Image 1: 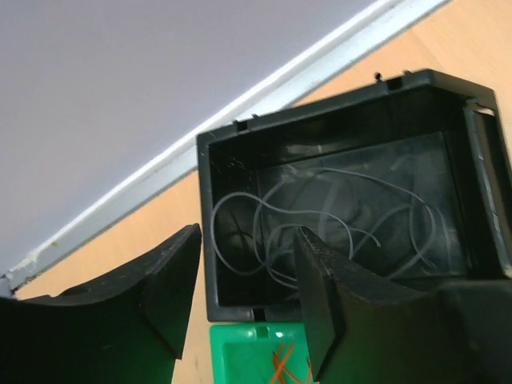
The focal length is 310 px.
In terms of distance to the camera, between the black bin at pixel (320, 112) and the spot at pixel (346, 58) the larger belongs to the spot at pixel (346, 58).
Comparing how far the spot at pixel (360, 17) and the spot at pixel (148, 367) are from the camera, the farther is the spot at pixel (360, 17).
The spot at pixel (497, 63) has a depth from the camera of 21.1 cm.
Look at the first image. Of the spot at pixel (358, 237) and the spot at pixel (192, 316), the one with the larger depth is the spot at pixel (358, 237).
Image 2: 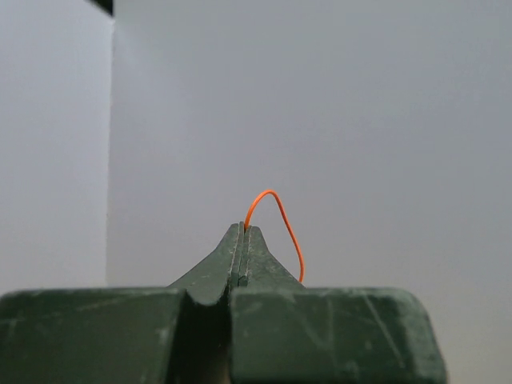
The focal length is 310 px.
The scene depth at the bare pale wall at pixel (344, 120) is 56.2 cm.
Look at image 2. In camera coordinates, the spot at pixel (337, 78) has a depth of 55.1 cm.
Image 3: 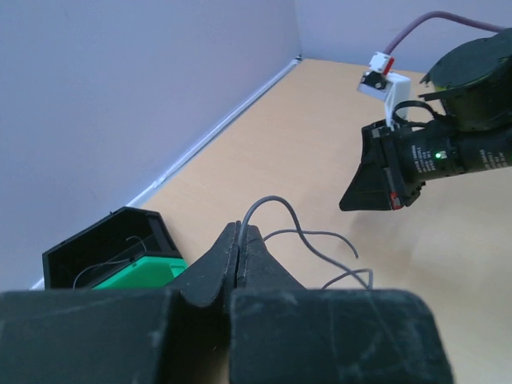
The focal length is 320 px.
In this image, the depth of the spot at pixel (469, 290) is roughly 38.7 cm.
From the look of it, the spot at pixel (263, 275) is 8.6 cm from the camera.
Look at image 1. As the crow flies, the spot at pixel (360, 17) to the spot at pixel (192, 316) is 26.4 cm.
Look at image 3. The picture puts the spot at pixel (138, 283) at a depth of 44.6 cm.
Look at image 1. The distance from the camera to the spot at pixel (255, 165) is 25.2 cm.
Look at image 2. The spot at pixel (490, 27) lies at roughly 50.4 cm from the camera.
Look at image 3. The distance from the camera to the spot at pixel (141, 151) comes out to 63.3 cm.
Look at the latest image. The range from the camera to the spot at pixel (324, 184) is 55.6 cm.
